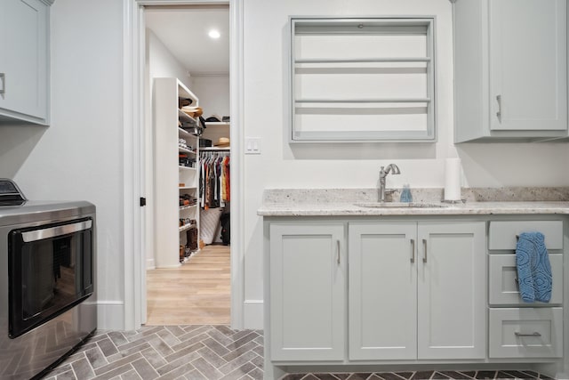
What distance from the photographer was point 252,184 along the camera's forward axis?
2170 millimetres

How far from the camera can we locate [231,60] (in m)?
2.14

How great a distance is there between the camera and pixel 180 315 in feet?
7.79

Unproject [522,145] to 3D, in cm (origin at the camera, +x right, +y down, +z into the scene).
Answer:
(167, -31, 216)

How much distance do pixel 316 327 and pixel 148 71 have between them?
342cm

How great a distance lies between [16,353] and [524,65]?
3.11m

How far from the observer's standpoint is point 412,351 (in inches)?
63.1

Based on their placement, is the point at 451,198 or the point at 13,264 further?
the point at 451,198

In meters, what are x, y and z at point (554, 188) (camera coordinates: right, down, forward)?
(1.86, -0.01, 2.13)

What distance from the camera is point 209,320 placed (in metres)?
2.29

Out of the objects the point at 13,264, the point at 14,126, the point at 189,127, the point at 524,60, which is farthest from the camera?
the point at 189,127

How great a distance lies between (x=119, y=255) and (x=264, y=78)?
1615 millimetres

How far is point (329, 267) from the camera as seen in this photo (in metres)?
1.59

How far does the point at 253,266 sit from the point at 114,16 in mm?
1997

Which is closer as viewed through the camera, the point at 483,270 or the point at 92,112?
the point at 483,270

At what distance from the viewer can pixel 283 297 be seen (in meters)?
1.59

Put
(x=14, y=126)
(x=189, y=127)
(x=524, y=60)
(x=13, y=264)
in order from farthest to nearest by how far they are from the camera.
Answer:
1. (x=189, y=127)
2. (x=14, y=126)
3. (x=524, y=60)
4. (x=13, y=264)

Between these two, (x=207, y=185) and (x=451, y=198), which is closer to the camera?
(x=451, y=198)

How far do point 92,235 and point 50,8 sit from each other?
5.28 ft

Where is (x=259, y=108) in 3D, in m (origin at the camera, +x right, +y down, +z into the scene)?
(-0.18, -0.58, 2.17)

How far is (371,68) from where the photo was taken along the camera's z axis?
7.12 ft

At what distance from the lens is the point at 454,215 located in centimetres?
160

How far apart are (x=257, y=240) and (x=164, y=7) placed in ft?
5.93
